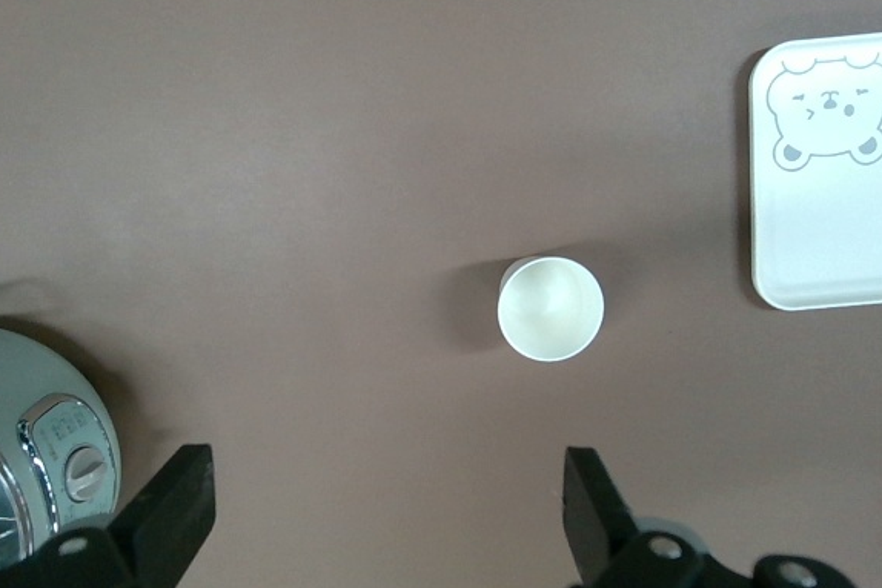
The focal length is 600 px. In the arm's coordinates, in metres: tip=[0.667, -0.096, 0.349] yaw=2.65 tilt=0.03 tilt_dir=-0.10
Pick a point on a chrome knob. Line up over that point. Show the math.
Chrome knob: at (86, 475)
Where the gripper would land: (424, 285)
Error right in the image ≈ -0.262 m
Error up in the image ≈ -0.132 m
Image right, in the arm's axes = (cos(yaw), sin(yaw)) = (cos(2.65), sin(2.65)) = (-0.882, 0.472)
Image up, in the arm's axes = (-sin(yaw), cos(yaw)) = (-0.472, -0.882)
Move = error right × image right + error up × image up = -0.262 × (-0.882, 0.472) + (-0.132) × (-0.472, -0.882) = (0.293, -0.007) m
Goal = tip + move = (0.667, -0.096) + (0.293, -0.007) = (0.960, -0.103) m
Distance to move = √(0.293² + (-0.007)²) = 0.293 m
Lined up to begin with (within 0.02 m)? 0.293 ≥ 0.02, so no
